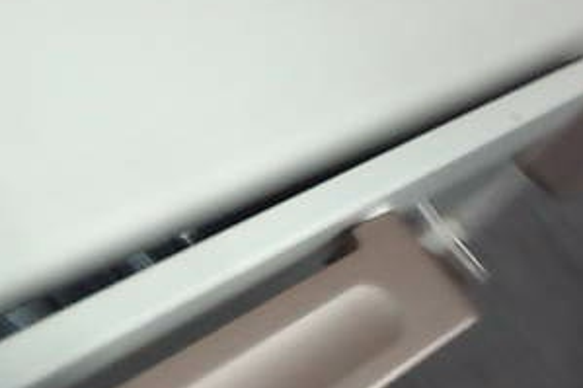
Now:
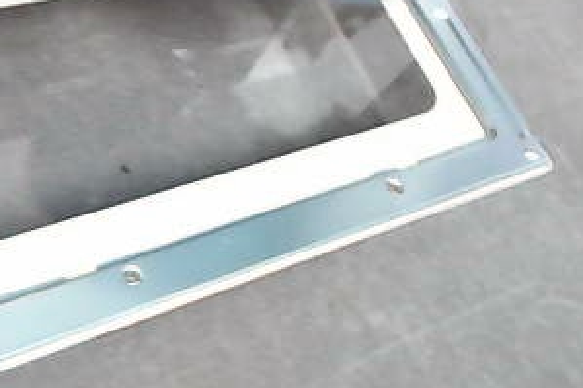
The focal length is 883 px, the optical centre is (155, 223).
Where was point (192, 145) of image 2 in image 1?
out of view
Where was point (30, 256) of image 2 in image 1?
out of view
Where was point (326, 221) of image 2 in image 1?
out of view
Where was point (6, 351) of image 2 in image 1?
out of view
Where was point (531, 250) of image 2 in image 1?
out of view
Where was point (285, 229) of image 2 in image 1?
out of view
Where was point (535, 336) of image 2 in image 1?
out of view
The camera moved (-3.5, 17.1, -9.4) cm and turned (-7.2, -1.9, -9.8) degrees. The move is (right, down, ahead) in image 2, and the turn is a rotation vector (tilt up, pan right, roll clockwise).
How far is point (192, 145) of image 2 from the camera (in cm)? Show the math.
In image 1: out of view, so can't triangulate
Depth: about 38.5 cm
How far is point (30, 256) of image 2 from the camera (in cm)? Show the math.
In image 1: out of view, so can't triangulate
Depth: about 28.6 cm
